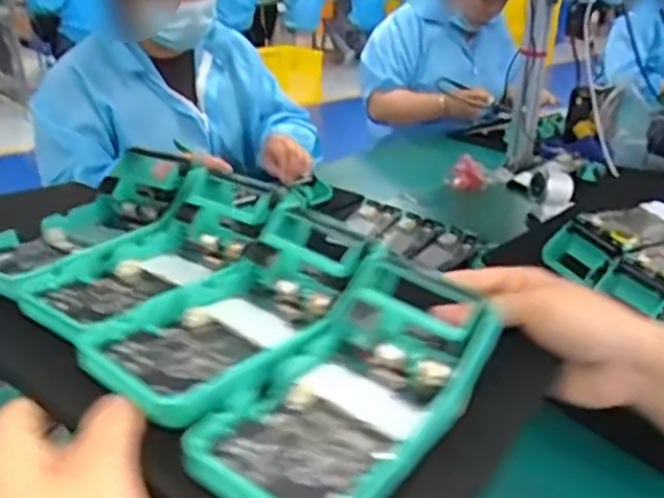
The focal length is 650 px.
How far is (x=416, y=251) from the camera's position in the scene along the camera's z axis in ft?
3.062

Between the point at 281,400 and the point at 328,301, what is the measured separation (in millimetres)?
80

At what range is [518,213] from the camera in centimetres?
131.4

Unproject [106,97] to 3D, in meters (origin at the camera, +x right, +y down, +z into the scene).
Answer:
(-0.401, -0.269, 1.166)

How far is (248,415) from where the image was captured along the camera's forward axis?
0.302 m

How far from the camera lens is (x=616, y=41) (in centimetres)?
227.3

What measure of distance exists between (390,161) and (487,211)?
37.9 cm

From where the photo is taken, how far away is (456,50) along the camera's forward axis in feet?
5.673

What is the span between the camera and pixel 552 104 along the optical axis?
173.4 centimetres

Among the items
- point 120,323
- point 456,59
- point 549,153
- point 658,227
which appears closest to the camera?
point 120,323

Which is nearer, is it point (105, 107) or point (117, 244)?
point (117, 244)

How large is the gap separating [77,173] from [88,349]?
0.868 meters

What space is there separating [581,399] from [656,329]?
61 millimetres

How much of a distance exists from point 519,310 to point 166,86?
991mm

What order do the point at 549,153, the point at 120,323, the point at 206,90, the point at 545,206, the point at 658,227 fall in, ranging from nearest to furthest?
the point at 120,323 → the point at 658,227 → the point at 545,206 → the point at 206,90 → the point at 549,153

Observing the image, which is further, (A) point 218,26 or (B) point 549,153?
(B) point 549,153

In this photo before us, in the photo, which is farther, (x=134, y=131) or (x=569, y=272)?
(x=134, y=131)

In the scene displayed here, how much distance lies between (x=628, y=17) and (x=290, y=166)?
1.565 m

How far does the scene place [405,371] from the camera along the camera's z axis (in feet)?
1.173

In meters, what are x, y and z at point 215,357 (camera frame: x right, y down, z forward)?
(-0.061, 0.057, 0.343)

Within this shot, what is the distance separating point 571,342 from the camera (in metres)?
0.386

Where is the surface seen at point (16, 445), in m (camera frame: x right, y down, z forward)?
(-0.122, 0.076, 0.254)

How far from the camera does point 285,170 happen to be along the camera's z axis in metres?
1.147
